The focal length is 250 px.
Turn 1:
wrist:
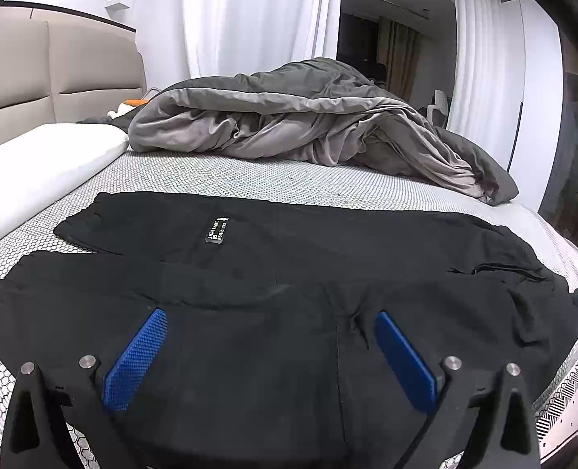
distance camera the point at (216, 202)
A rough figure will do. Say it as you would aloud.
four hundred fifty-three millimetres
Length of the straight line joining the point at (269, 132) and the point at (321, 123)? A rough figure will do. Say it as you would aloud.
one hundred seventy-four millimetres
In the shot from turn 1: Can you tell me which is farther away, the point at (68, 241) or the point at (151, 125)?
the point at (151, 125)
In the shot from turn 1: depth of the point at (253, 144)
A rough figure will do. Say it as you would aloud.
seven hundred thirty-seven millimetres
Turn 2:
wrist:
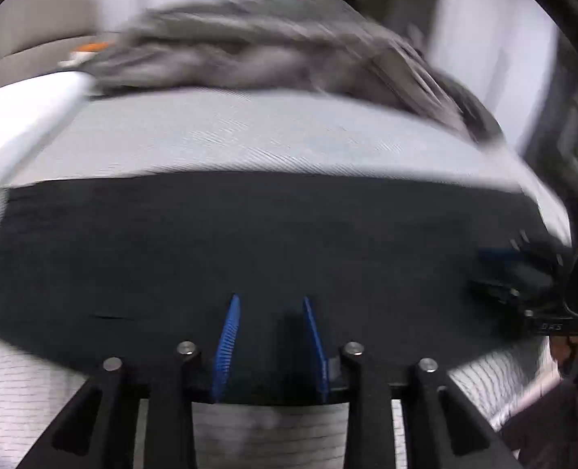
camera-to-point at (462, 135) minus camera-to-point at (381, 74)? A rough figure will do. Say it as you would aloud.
one hundred forty millimetres
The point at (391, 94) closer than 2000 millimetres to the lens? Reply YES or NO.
YES
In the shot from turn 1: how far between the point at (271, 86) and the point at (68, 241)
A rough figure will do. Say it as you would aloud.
seven hundred twenty-four millimetres
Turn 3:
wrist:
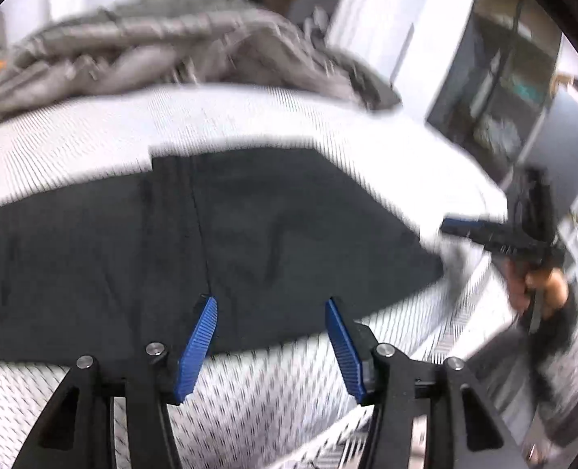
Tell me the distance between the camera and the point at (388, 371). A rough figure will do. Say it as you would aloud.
sixty-three millimetres
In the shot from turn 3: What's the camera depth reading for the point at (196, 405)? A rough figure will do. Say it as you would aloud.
one hundred twenty-two millimetres
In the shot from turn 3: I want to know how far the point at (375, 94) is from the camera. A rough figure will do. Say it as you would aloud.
eight hundred eighty-nine millimetres
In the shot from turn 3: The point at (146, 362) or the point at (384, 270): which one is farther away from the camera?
the point at (384, 270)
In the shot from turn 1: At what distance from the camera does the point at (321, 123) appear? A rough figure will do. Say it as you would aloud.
seven hundred fifty-six millimetres
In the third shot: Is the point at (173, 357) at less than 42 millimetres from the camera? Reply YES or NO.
NO
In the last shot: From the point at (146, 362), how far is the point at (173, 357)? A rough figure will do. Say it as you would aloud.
nine millimetres
